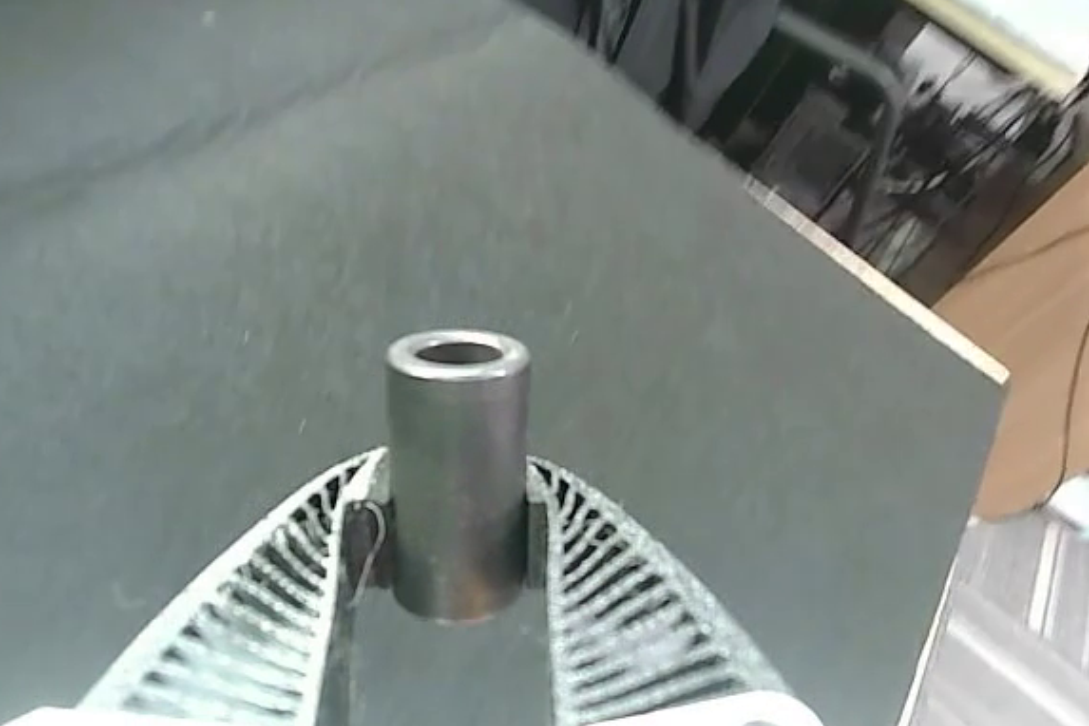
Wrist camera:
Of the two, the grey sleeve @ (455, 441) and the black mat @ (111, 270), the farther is the black mat.
